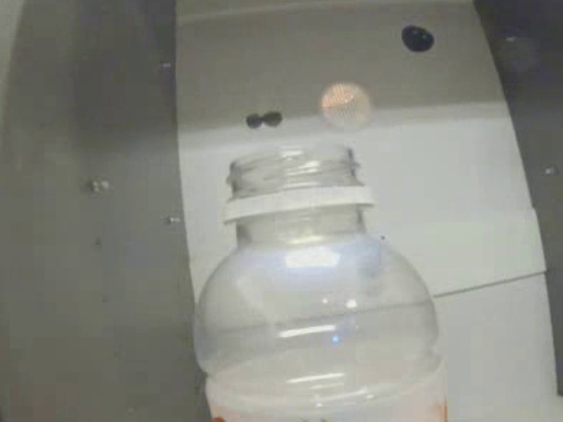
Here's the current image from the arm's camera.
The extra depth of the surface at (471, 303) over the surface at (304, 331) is 31 centimetres.
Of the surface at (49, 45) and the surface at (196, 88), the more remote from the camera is the surface at (196, 88).
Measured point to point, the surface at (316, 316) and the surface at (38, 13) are 20 centimetres apart.
